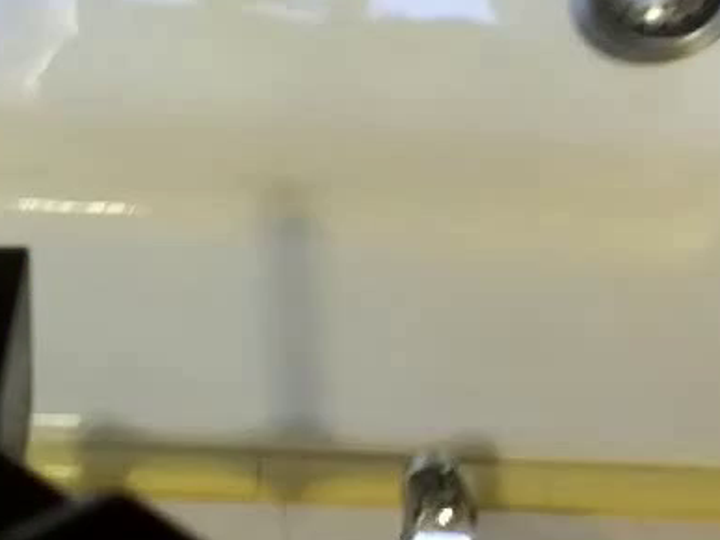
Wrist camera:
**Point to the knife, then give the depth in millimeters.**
Not found.

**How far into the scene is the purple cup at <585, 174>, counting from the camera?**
Not visible.

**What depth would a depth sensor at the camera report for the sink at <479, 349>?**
883 millimetres.

